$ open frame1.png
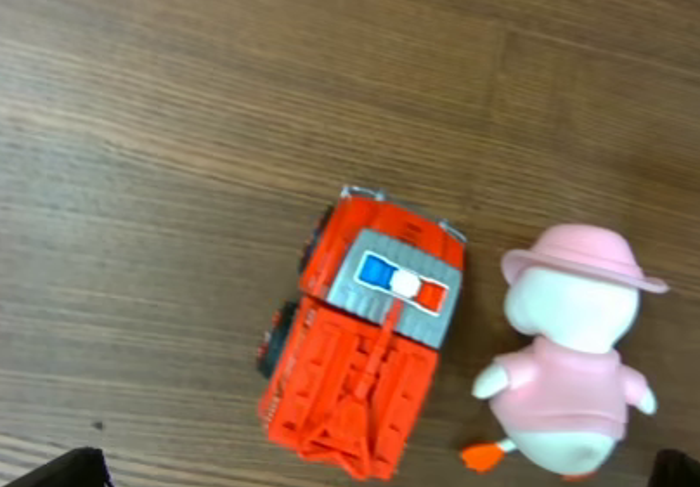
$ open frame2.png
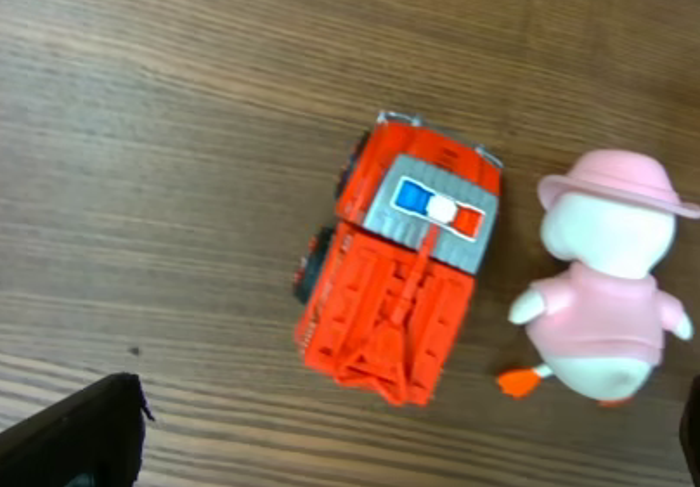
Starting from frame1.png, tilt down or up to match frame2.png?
down
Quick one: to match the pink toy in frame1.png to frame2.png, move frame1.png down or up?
up
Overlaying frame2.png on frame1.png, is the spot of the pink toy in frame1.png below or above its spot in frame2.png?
below
